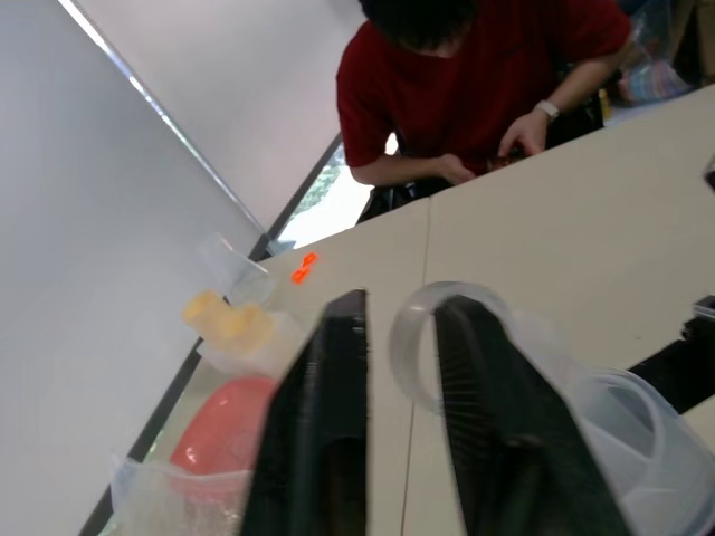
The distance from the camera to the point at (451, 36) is 84 cm.
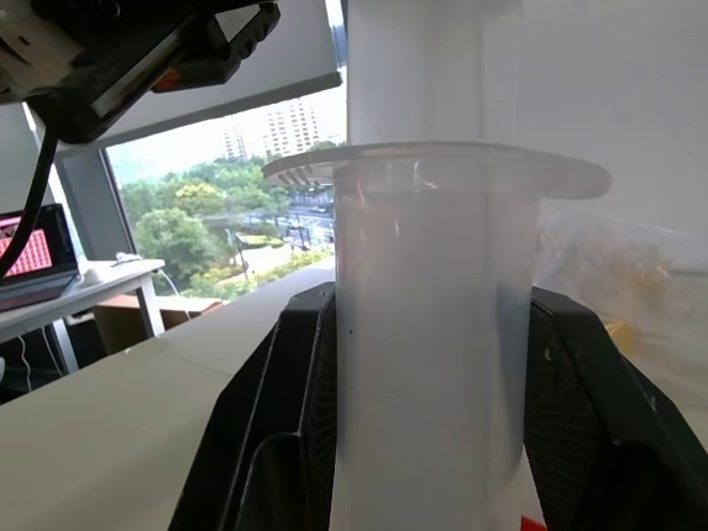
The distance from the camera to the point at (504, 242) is 8 cm.
